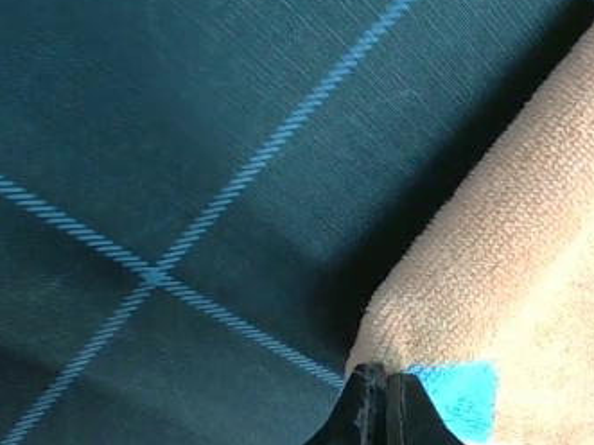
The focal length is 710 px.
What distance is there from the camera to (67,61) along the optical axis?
12.8 centimetres

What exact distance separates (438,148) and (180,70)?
0.06 meters

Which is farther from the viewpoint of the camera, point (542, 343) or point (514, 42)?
point (542, 343)

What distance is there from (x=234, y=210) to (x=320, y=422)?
6.7cm

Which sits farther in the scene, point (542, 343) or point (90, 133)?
point (542, 343)

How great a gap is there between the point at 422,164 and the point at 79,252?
7.2 centimetres

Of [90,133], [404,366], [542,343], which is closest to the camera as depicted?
[90,133]

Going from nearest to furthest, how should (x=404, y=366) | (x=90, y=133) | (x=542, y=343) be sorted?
(x=90, y=133) → (x=404, y=366) → (x=542, y=343)

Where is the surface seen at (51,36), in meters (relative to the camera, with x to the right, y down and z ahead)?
(-0.040, -0.030, 0.126)

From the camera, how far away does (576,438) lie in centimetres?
19.8

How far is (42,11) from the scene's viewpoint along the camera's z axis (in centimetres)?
12.4

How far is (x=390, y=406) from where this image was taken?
11.4 cm

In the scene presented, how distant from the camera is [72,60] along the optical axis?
0.13m

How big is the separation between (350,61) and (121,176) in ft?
0.16

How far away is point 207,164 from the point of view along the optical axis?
14.2cm

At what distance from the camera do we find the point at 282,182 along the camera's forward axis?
148 millimetres

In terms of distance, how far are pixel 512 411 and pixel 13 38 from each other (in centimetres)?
14.4

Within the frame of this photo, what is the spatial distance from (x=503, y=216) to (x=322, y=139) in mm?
42

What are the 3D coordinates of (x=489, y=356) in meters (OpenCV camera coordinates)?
(0.047, 0.033, 0.168)

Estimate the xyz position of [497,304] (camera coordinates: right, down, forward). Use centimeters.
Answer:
(4.5, 1.8, 15.4)

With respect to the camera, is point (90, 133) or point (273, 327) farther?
point (273, 327)

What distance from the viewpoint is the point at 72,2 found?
0.408 feet

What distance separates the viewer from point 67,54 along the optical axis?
12.8 cm
